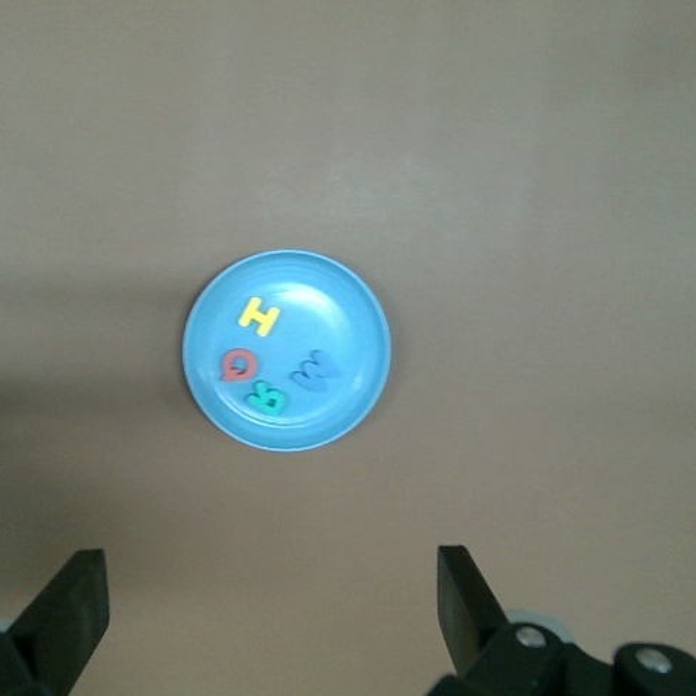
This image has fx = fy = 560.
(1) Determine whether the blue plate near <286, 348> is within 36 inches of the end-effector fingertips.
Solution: yes
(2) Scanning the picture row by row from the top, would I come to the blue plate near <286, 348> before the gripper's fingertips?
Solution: yes
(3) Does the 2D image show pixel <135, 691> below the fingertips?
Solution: yes
